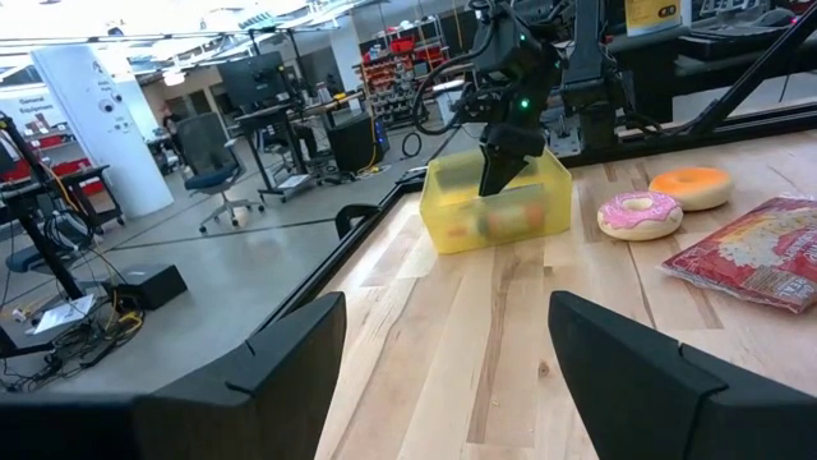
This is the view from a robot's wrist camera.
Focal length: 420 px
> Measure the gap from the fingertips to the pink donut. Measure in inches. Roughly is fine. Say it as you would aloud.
sixteen inches
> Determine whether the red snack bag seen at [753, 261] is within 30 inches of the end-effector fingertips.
yes
